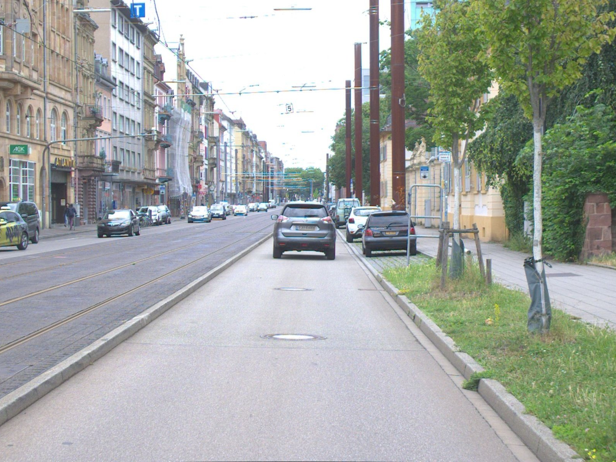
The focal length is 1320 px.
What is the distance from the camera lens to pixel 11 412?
898 cm

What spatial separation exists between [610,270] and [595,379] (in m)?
17.6

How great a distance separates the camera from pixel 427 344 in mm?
15362

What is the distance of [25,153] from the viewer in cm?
7297

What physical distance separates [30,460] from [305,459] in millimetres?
1680

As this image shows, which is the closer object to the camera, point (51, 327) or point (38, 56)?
point (51, 327)

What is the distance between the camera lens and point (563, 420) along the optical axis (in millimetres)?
9151

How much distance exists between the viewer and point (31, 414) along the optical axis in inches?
374

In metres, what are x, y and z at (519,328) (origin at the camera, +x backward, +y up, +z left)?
(-16.31, -1.20, -2.61)

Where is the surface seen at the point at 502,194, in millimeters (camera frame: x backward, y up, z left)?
(-47360, 1294, -6959)

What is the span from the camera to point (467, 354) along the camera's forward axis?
13.4 meters

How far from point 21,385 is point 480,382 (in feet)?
12.8

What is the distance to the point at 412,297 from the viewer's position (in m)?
22.1

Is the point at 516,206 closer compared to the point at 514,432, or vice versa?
the point at 514,432

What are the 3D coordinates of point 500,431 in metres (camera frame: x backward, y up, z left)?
(-9.50, -1.43, -1.38)

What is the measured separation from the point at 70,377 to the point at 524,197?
31263 mm

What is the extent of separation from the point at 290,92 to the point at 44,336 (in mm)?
55021

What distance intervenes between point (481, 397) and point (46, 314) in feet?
26.0

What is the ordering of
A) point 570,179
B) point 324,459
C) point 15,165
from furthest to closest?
point 15,165 → point 570,179 → point 324,459

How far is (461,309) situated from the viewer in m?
18.8

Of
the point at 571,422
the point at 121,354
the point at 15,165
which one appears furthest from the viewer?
the point at 15,165

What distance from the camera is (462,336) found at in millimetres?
15435

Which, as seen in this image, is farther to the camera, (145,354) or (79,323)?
(79,323)
